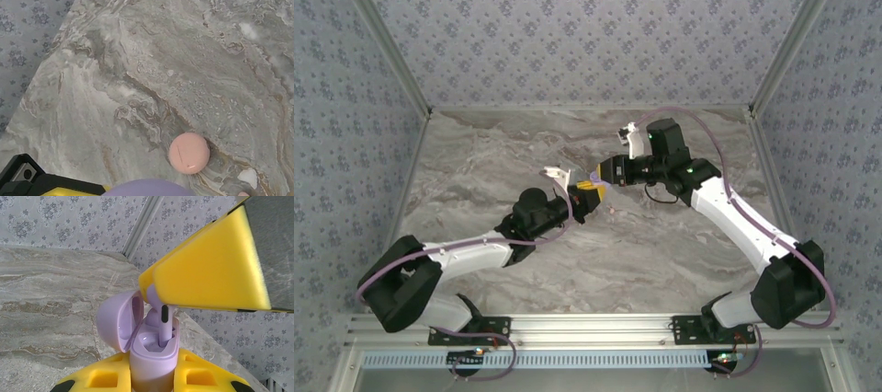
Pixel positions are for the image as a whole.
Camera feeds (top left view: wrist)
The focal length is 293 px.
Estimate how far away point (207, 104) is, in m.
0.36
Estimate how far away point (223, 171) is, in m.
0.33
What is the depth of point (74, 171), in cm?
48.5
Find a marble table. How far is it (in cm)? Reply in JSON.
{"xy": [239, 41], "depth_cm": 36.5}
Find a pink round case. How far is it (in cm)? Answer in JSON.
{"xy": [188, 151], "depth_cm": 33.8}
